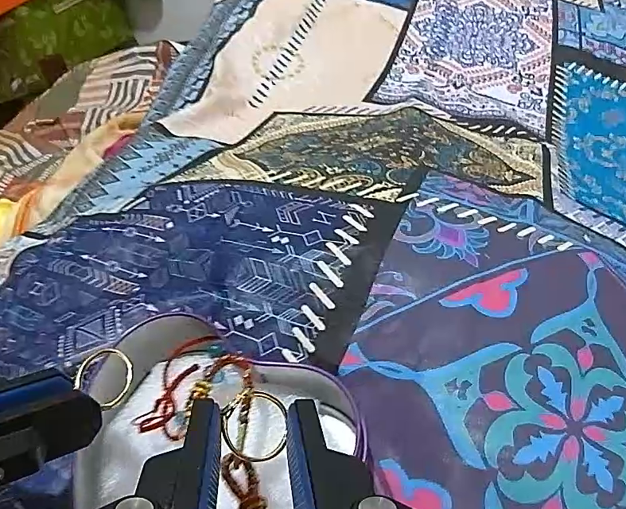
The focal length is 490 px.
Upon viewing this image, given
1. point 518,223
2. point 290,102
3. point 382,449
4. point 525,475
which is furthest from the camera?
point 290,102

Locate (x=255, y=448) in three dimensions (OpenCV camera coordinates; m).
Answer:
(-0.017, 0.060, 0.144)

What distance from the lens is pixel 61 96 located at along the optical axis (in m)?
0.953

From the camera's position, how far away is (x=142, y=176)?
0.319 meters

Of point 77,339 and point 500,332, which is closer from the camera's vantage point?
point 500,332

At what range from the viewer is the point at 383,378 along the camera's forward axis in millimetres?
176

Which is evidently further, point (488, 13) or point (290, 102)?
point (488, 13)

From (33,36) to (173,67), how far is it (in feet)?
3.459

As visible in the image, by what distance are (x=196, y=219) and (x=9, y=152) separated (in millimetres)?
710

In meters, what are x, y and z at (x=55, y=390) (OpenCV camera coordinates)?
(-0.076, 0.040, 0.128)

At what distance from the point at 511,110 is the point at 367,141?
7.36 inches

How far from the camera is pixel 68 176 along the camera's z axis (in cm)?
46.9

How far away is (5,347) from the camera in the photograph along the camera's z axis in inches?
8.55

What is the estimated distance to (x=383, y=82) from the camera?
1.507 ft

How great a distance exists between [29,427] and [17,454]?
11 millimetres

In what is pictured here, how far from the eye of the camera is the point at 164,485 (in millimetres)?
82

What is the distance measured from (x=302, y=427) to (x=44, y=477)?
132 mm

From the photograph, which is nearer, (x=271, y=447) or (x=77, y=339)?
(x=271, y=447)

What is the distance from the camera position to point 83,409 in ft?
0.406

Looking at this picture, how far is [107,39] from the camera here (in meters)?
1.454

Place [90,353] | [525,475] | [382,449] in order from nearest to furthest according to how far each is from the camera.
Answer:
[525,475], [382,449], [90,353]

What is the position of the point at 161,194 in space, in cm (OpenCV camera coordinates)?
(-8.5, -3.5, 26.8)

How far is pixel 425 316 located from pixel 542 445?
6.7 cm
